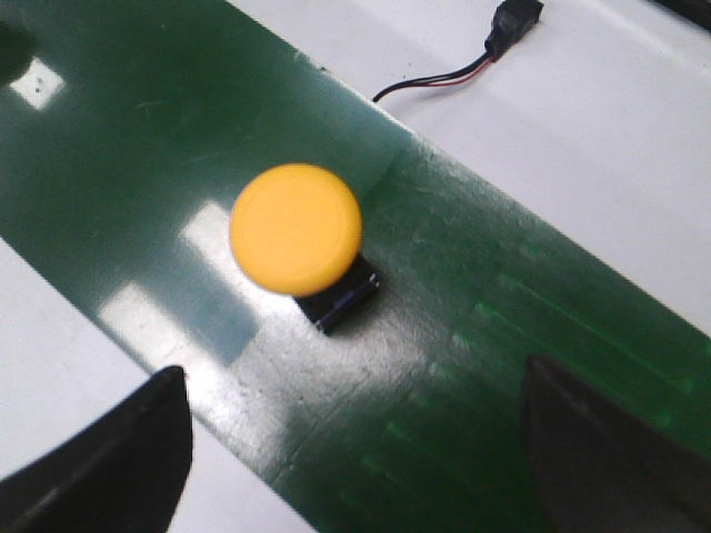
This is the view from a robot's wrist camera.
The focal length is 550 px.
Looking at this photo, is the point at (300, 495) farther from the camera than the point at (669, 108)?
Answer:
no
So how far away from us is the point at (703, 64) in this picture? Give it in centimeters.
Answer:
I'd say 31.2 centimeters.
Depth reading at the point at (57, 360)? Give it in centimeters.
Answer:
I'd estimate 30.0 centimeters.
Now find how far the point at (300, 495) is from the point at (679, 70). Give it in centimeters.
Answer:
Somewhere around 30.2 centimeters.
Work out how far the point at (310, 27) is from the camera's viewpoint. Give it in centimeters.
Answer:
Approximately 33.3 centimeters.
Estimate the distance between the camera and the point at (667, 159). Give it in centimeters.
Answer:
Close to 29.9 centimeters.
